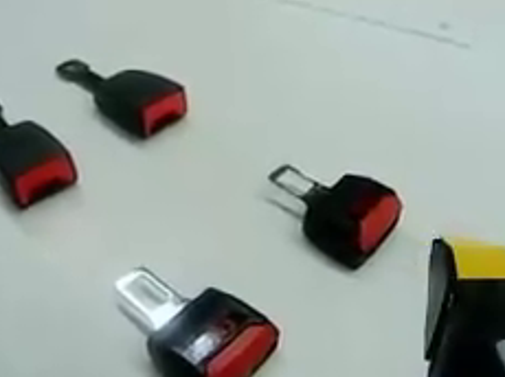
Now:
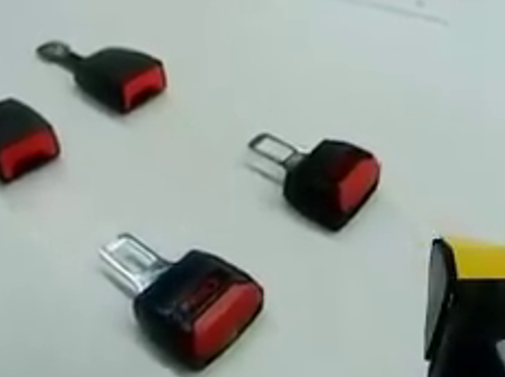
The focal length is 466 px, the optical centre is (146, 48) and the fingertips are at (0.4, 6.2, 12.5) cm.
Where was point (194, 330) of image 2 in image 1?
[208, 369]
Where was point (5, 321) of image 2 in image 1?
[17, 350]
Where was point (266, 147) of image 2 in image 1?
[287, 180]
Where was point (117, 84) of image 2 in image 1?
[137, 108]
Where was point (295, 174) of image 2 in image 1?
[315, 209]
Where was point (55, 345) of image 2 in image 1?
out of view
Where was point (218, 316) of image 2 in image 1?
[232, 357]
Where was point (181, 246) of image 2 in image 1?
[197, 283]
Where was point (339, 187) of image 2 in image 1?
[360, 225]
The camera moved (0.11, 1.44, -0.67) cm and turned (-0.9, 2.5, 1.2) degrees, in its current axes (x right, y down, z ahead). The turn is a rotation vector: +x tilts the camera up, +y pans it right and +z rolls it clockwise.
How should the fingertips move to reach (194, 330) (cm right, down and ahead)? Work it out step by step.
In image 1: (208, 369)
Lens distortion: too large to triangulate
Depth ~ 17.8 cm
Right of the camera ~ 2.1 cm
Down from the camera ~ 12.4 cm
From the fingertips = (right, down, depth) - fingertips = (2.1, 12.4, 17.8) - (0.4, 6.2, 12.5) = (1.7, 6.2, 5.3) cm
Between the fingers? no
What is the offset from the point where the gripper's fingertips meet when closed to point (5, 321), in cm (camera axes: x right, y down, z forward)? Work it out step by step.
In image 1: (17, 350)
Lens distortion: too large to triangulate
Depth ~ 21.2 cm
Right of the camera ~ -7.6 cm
Down from the camera ~ 14.7 cm
From the fingertips = (right, down, depth) - fingertips = (-7.6, 14.7, 21.2) - (0.4, 6.2, 12.5) = (-8.0, 8.5, 8.7) cm
Between the fingers? no
